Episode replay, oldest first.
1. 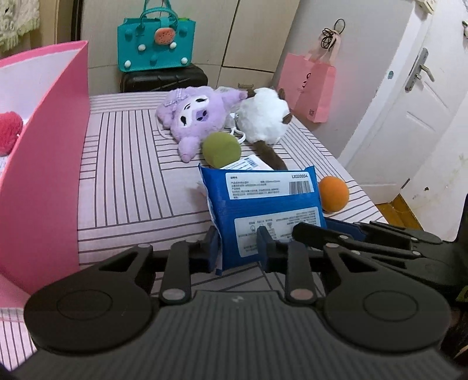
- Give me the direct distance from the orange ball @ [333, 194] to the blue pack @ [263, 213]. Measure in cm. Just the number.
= 10.5
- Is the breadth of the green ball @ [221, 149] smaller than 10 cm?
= yep
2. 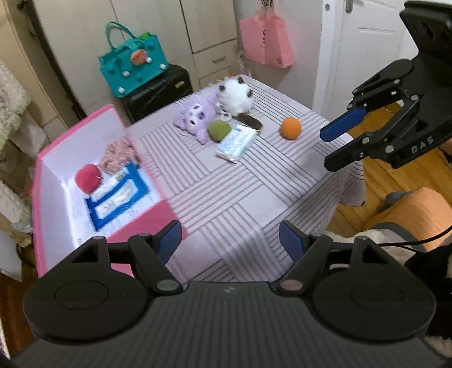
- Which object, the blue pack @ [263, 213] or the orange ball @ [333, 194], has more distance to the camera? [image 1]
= orange ball
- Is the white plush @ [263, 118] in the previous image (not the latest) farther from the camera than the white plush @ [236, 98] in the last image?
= nope
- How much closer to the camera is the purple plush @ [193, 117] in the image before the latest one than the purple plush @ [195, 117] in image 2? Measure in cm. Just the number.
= 16.7
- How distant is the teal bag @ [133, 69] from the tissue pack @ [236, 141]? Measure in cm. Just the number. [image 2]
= 74.3
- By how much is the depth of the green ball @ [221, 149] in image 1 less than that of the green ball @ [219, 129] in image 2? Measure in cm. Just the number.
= 16.6
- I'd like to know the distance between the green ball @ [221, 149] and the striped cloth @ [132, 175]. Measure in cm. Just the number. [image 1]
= 9.9
